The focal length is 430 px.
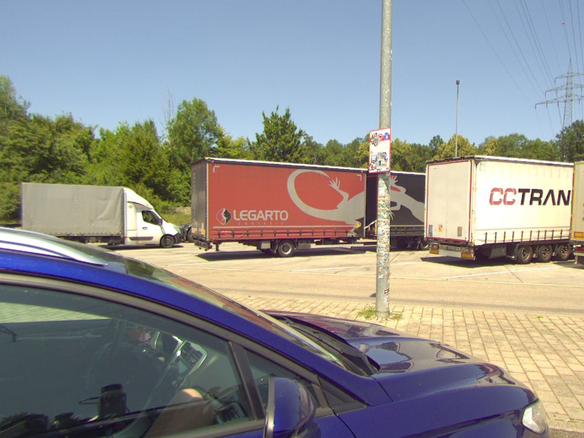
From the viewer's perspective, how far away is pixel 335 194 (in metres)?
20.3

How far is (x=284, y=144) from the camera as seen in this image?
44.1 meters

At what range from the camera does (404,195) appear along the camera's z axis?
22110mm

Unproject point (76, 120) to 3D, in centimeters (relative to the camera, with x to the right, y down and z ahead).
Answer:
(-2437, -1071, 5177)

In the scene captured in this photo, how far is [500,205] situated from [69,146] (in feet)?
127

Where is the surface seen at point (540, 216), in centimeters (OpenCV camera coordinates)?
(1026, -10, 1714)

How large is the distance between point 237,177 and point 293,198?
2698mm

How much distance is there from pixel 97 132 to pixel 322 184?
34.6m

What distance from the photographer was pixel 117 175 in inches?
1528

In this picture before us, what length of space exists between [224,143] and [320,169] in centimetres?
2530

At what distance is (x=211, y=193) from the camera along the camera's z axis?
17.7 meters

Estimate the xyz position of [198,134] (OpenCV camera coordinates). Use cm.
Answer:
(-1003, -871, 4801)

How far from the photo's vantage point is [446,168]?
53.7 ft

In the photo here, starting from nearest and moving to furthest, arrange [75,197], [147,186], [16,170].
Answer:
[75,197], [147,186], [16,170]

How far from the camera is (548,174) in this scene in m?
17.3

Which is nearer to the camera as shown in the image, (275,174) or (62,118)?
(275,174)

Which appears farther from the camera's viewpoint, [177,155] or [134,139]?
[177,155]

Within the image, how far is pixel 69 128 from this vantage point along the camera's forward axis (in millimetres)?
46990

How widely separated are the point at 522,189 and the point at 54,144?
40.3m

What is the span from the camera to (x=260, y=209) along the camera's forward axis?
1862 cm

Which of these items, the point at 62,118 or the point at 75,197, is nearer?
the point at 75,197

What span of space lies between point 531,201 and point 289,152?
3049 cm

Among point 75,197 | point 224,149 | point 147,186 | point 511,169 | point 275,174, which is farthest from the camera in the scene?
point 224,149
